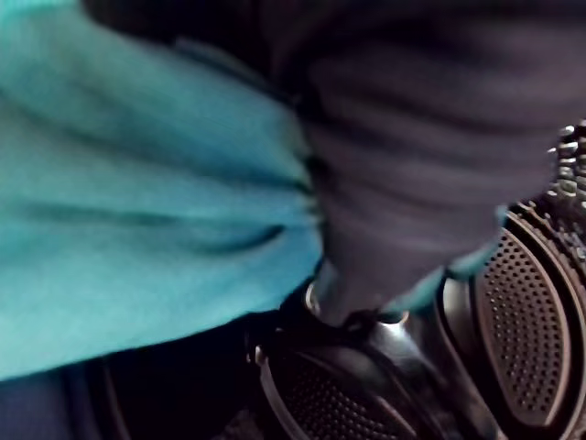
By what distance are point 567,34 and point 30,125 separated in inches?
4.32

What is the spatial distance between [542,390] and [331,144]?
0.51 metres

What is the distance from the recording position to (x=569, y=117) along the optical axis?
5.3 centimetres

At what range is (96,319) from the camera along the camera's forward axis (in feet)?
0.23

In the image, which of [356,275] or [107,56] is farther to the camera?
[356,275]

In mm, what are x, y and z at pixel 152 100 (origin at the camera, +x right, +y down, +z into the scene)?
(-36, -32, 68)

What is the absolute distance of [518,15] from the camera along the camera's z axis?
42mm

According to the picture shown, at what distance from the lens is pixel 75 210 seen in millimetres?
68

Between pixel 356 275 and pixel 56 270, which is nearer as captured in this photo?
pixel 56 270

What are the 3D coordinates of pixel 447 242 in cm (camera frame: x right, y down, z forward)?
(4.0, 0.3, 7.4)

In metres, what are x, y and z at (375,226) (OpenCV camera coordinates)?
(0.020, -0.001, 0.072)

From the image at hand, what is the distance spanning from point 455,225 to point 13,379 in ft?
0.45

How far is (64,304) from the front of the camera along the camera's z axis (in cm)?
6.7

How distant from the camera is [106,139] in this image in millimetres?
69

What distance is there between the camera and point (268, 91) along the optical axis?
69mm

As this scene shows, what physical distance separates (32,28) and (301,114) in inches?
2.50

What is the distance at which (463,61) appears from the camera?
0.05m

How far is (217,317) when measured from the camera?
8.0cm

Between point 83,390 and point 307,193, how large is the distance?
0.10 m

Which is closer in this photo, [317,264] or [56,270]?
[56,270]

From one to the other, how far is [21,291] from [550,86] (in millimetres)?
115
